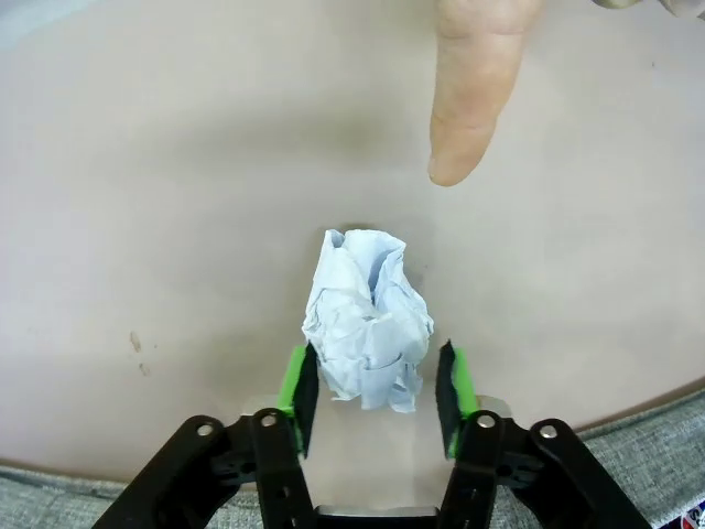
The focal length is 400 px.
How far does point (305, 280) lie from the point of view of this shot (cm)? 16.7 cm.
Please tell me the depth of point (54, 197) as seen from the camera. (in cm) 15.2 cm.
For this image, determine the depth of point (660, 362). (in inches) 7.4 in.
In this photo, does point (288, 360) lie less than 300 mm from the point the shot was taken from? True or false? True.
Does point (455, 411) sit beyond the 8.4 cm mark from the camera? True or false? True.
